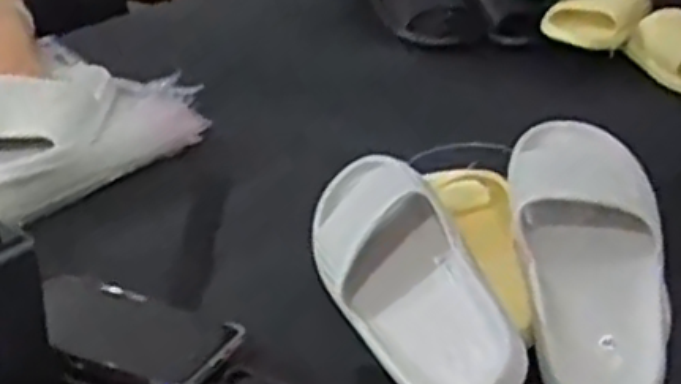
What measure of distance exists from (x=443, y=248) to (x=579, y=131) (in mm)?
182

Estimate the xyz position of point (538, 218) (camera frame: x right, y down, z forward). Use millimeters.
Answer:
(151, 21, 744)

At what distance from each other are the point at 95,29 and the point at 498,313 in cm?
150.8

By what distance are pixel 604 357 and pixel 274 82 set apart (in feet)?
3.553

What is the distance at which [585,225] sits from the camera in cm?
72.1

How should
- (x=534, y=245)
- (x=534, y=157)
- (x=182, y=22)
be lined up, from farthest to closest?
1. (x=182, y=22)
2. (x=534, y=157)
3. (x=534, y=245)

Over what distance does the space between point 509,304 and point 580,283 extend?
0.198 feet

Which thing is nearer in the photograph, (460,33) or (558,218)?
(558,218)

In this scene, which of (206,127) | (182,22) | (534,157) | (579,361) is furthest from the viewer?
(182,22)

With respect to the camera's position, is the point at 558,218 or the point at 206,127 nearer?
the point at 558,218

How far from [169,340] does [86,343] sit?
0.059 m

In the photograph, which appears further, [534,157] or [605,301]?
[534,157]

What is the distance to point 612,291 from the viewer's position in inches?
27.17

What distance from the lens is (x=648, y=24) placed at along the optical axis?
1.226 m

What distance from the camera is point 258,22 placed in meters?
1.695

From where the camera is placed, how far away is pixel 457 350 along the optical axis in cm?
65.1

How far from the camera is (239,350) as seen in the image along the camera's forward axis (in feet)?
2.162

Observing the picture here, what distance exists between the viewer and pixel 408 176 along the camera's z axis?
749mm

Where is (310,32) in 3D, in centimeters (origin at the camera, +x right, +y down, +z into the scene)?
(-4.9, -26.2, 161.0)

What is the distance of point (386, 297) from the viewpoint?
704 mm

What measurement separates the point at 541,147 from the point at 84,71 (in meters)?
0.525

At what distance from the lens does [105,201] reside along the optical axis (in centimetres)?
88.7

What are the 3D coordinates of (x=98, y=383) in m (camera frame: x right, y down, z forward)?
(-0.154, 0.122, 0.628)
